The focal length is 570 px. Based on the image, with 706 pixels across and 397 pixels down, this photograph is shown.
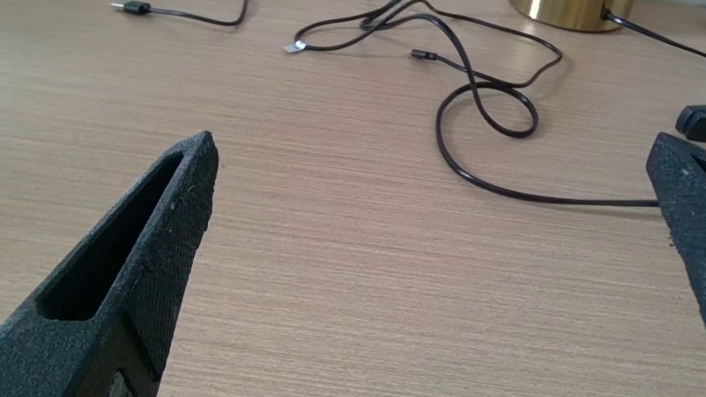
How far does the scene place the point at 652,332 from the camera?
0.264 meters

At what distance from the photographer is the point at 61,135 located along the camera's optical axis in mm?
351

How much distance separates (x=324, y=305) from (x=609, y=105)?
282 mm

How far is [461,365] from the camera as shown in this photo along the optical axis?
24.6cm

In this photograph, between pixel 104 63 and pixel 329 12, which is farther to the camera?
pixel 329 12

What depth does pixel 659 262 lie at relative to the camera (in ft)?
0.979

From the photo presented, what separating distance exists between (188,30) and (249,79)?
9.1 centimetres

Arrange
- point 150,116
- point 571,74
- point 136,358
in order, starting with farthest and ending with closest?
1. point 571,74
2. point 150,116
3. point 136,358

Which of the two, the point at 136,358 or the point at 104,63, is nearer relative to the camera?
the point at 136,358

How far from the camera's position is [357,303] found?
26.8cm

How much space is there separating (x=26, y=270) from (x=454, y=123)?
263mm

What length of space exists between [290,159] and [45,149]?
142 mm

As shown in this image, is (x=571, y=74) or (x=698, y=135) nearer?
(x=698, y=135)

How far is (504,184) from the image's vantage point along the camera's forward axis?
13.42 inches

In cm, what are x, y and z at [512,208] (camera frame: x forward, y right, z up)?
(32.4, 9.3, -0.5)

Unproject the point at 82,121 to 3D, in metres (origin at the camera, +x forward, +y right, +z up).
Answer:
(0.363, -0.169, 0.049)

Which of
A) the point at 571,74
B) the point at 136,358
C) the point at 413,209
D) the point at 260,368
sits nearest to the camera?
the point at 136,358

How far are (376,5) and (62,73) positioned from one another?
10.60 inches

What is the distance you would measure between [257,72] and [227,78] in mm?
23

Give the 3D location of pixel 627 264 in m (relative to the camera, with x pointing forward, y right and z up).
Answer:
(0.296, 0.147, -0.035)

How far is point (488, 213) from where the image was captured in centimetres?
32.0

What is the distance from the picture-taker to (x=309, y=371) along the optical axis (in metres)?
0.241

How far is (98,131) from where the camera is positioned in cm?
35.6
